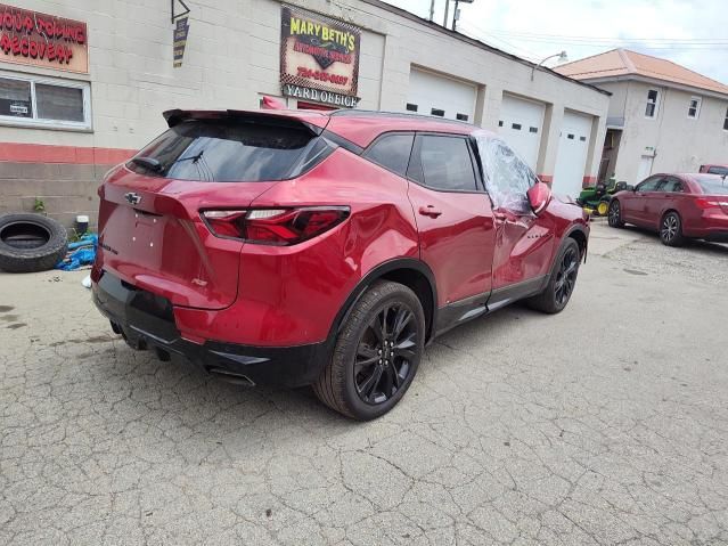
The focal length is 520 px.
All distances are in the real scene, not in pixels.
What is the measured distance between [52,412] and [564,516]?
2.82m

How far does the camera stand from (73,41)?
6.94 meters

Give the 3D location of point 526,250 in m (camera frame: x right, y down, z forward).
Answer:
(1.41, -0.20, 4.50)

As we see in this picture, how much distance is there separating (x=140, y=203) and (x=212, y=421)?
129cm

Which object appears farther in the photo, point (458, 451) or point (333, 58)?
point (333, 58)

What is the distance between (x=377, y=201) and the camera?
112 inches

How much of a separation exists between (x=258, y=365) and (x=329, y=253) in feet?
2.11

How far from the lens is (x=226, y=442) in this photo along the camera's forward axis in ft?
9.22

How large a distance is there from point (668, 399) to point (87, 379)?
13.1ft

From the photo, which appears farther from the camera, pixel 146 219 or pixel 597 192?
pixel 597 192

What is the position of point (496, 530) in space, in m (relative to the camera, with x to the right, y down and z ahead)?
(0.58, 1.13, 2.29)

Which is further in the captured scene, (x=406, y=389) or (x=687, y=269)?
(x=687, y=269)

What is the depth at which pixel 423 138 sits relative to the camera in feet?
11.4

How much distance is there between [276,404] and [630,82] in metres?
26.5

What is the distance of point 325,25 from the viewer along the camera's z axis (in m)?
9.67

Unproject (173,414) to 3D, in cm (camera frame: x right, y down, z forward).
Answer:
(-112, 83, 305)

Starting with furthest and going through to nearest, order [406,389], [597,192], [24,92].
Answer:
1. [597,192]
2. [24,92]
3. [406,389]

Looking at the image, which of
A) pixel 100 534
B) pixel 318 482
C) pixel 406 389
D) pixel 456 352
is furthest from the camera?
pixel 456 352

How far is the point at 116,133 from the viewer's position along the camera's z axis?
7.56 metres

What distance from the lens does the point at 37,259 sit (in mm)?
5874

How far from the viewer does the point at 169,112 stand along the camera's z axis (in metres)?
3.33

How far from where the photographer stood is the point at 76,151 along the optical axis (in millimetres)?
7261

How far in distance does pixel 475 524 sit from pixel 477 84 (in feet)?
43.2
